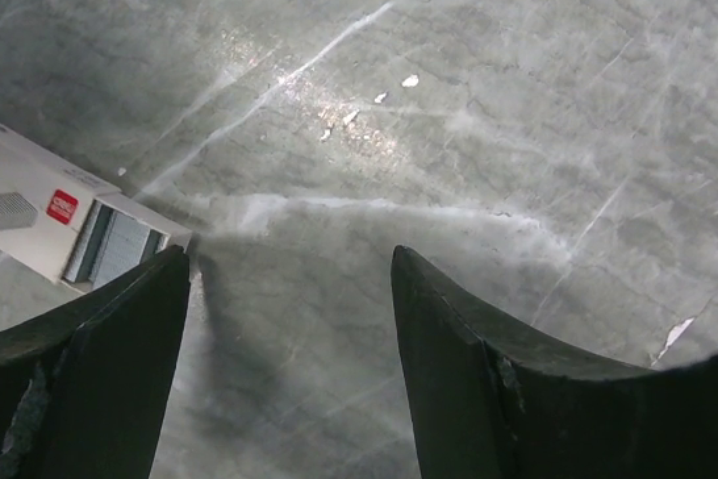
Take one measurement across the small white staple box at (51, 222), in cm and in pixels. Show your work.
Physical size ~ 3.2 cm
Opposite edges: (28, 266), (80, 170)
Size in the image = sqrt((80 - 28)**2 + (266 - 170)**2) = 109 px
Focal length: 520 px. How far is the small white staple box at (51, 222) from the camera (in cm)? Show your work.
Depth = focal length * physical size / size in the image = 520 * 3.2 / 109 = 15.3 cm
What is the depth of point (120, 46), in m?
0.17
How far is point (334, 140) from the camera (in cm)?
15.7
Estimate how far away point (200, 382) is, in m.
0.16
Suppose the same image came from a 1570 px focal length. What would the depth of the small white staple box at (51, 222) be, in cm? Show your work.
Depth = focal length * physical size / size in the image = 1570 * 3.2 / 109 = 46.1 cm
